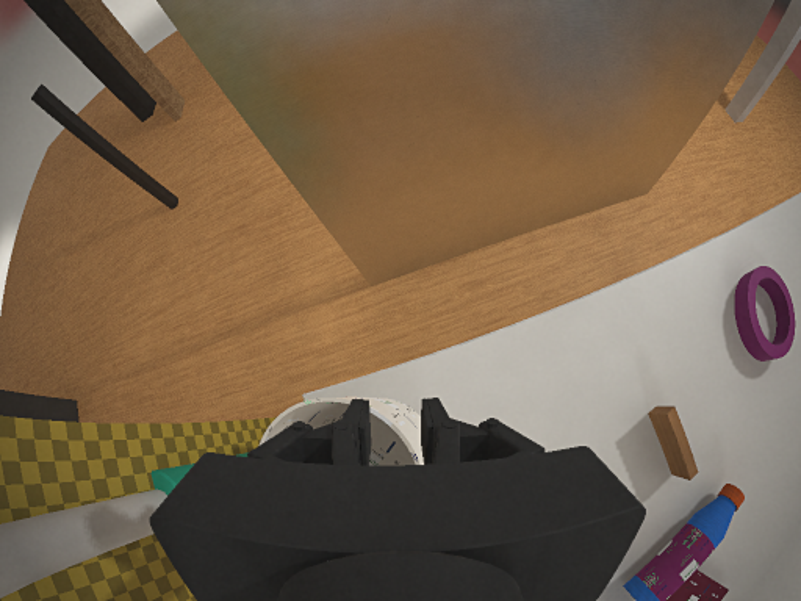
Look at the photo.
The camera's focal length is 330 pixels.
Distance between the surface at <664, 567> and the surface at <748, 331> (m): 0.24
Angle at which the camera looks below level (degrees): 72
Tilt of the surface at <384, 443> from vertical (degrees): 90
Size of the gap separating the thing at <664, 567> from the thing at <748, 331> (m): 0.14
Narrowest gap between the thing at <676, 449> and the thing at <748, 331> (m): 0.14
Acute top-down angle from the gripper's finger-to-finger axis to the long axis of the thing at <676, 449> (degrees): 65
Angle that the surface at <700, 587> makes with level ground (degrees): 0
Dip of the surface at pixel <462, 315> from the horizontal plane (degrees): 0
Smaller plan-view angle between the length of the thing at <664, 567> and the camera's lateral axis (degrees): 38
